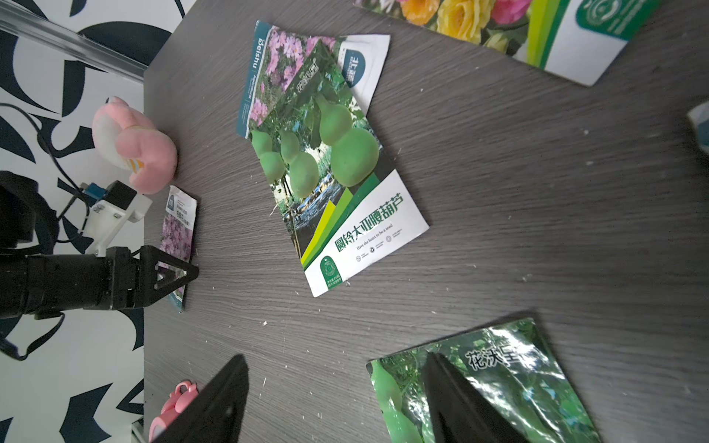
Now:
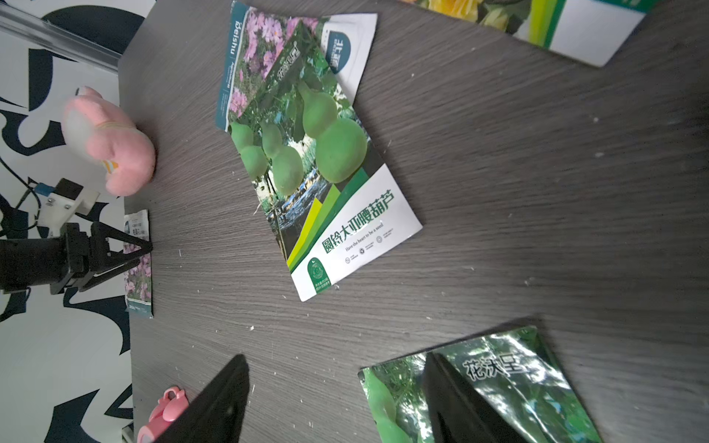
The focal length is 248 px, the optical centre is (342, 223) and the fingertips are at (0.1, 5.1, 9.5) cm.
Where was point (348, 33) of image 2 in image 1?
[363, 51]
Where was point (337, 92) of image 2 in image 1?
[352, 104]
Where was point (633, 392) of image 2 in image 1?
[621, 379]
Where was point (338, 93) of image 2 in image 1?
[353, 105]
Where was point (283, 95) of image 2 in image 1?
[301, 105]
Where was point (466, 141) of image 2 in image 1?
[470, 149]
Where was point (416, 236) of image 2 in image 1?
[423, 235]
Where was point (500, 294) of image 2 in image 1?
[500, 289]
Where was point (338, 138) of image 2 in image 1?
[352, 146]
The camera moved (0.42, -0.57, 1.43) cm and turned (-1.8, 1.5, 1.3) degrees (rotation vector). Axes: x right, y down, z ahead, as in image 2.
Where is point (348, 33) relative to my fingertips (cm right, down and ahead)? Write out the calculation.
In image 1: (363, 51)
Lens distortion: small
Without the rotation = (363, 51) rotated by (1.8, -1.5, -1.3) degrees = (353, 39)
Disparity in y = 39 - 33 = 6 px, too small to triangulate
Estimated depth ≈ 17.5 cm
Right of the camera ≈ 0.4 cm
Down from the camera ≈ -12.5 cm
From the fingertips = (right, down, depth) - fingertips = (0.4, -12.5, 17.5) - (0.1, 5.1, 9.5) = (0.3, -17.6, 8.0) cm
Would the fingertips close on that exact spot? no
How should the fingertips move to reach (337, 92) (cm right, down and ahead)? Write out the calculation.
In image 1: (352, 104)
Lens distortion: small
Without the rotation = (352, 104) rotated by (1.8, -1.5, -1.3) degrees = (343, 94)
Disparity in x = 343 - 337 = 6 px, too small to triangulate
Estimated depth ≈ 17.5 cm
Right of the camera ≈ -0.3 cm
Down from the camera ≈ -8.6 cm
From the fingertips = (right, down, depth) - fingertips = (-0.3, -8.6, 17.5) - (0.1, 5.1, 9.5) = (-0.4, -13.7, 8.0) cm
Would the fingertips close on that exact spot? no
